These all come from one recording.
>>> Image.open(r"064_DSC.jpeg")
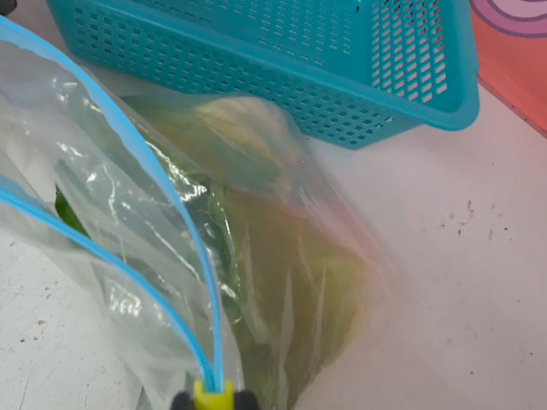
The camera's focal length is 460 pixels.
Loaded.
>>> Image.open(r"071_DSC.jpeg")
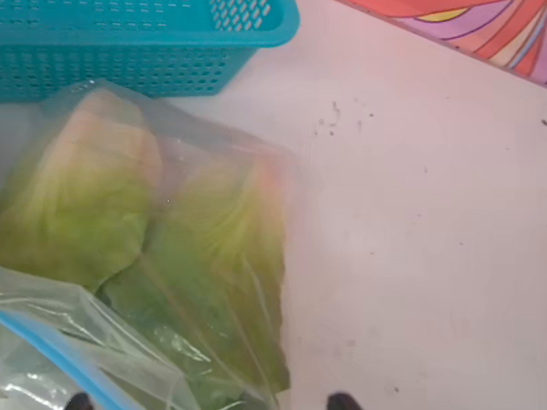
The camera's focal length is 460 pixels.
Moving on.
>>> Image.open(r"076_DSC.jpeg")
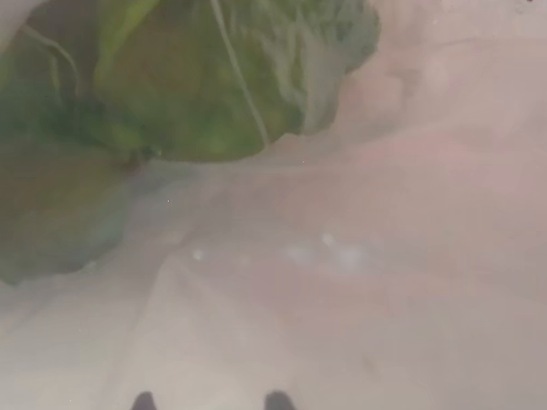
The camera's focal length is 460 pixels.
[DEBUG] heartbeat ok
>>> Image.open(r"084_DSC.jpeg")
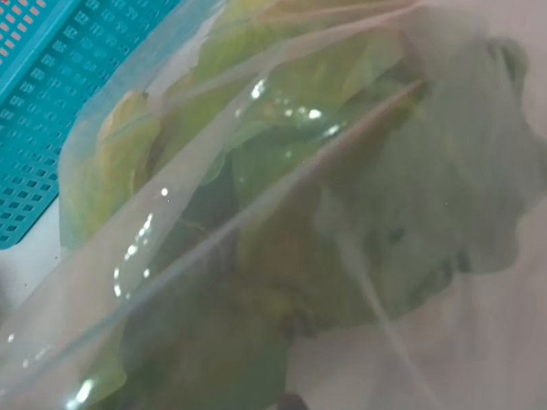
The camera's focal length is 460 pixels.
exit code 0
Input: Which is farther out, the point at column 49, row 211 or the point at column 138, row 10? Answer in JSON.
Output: {"estimate": "point at column 49, row 211"}
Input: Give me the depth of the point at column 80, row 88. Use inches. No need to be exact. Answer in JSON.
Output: {"estimate_in": 11}
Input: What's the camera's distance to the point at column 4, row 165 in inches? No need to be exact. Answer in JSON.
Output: {"estimate_in": 11}
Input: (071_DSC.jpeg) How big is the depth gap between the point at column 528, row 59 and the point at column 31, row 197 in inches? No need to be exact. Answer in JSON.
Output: {"estimate_in": 14}
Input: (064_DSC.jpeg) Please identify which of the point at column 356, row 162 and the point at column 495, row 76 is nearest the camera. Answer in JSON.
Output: {"estimate": "point at column 356, row 162"}
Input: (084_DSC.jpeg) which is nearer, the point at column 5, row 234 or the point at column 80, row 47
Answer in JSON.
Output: {"estimate": "point at column 80, row 47"}
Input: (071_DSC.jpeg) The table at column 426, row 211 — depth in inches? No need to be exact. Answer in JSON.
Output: {"estimate_in": 18}
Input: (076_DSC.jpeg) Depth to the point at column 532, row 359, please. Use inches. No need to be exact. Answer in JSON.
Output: {"estimate_in": 8}
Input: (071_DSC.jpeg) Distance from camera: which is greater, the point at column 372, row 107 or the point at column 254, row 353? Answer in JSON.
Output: {"estimate": "point at column 372, row 107"}
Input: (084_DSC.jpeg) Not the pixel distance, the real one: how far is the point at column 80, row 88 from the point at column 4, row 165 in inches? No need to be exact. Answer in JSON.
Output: {"estimate_in": 3}
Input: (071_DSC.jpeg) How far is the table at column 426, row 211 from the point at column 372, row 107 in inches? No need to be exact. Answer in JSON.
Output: {"estimate_in": 4}
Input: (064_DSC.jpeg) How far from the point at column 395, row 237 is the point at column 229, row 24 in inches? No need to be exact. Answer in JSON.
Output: {"estimate_in": 10}
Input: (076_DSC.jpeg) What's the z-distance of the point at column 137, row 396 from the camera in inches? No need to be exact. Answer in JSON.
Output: {"estimate_in": 9}
